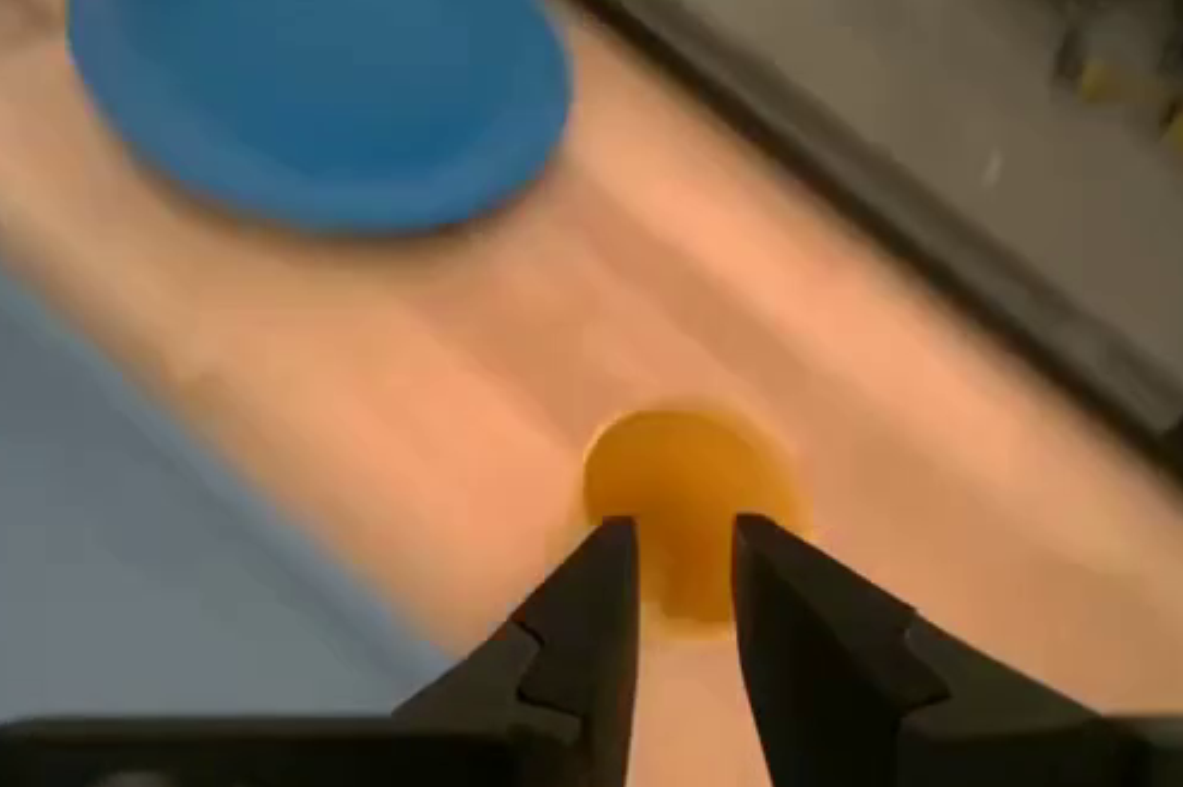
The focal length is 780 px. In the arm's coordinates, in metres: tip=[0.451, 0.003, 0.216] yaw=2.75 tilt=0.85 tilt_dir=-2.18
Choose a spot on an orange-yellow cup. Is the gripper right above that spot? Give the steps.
Orange-yellow cup: at (682, 466)
Spot straight below the gripper: (505, 715)
Offset right in the image ≈ 0.054 m
Offset up in the image ≈ 0.084 m
Image right, in the arm's axes = (cos(yaw), sin(yaw)) = (cos(2.75), sin(2.75)) = (-0.924, 0.382)
Image up, in the arm's axes = (-sin(yaw), cos(yaw)) = (-0.382, -0.924)
Move = offset right * image right + offset up * image up = 0.054 * (-0.924, 0.382) + 0.084 * (-0.382, -0.924) = (-0.082, -0.057) m
Target = tip + move = (0.451, 0.003) + (-0.082, -0.057) = (0.369, -0.054) m
Distance to move = sqrt((-0.082)^2 + (-0.057)^2) = 0.100 m
Lined up (within 0.02 m)? 0.100 >= 0.02, so no
